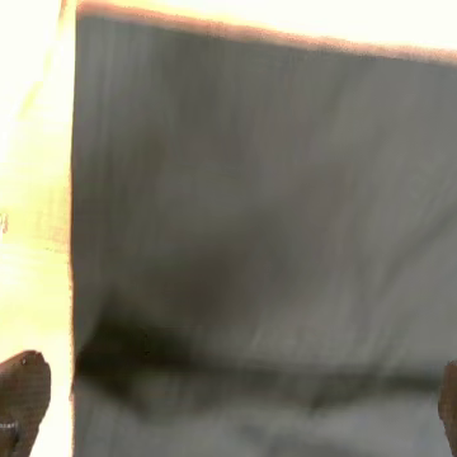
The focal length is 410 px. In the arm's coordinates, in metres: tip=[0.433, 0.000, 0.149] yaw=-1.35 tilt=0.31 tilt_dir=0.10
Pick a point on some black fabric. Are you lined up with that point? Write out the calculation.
Black fabric: pixel (363, 216)
Spot straight below the gripper: (236, 246)
Gap right in the picture ~ 0.076 m
Gap up in the picture ~ 0.019 m
Picture right, in the arm's axes = (cos(yaw), sin(yaw)) = (cos(-1.35), sin(-1.35)) = (0.219, -0.976)
Picture up, in the arm's axes = (-sin(yaw), cos(yaw)) = (0.976, 0.219)
Move = gap right * picture right + gap up * picture up = 0.076 * (0.219, -0.976) + 0.019 * (0.976, 0.219) = (0.035, -0.070) m
Target = tip + move = (0.433, 0.000) + (0.035, -0.070) = (0.468, -0.070) m
Distance to move = sqrt(0.035**2 + (-0.070)**2) = 0.078 m
Lined up (within 0.02 m)? 0.078 >= 0.02, so no
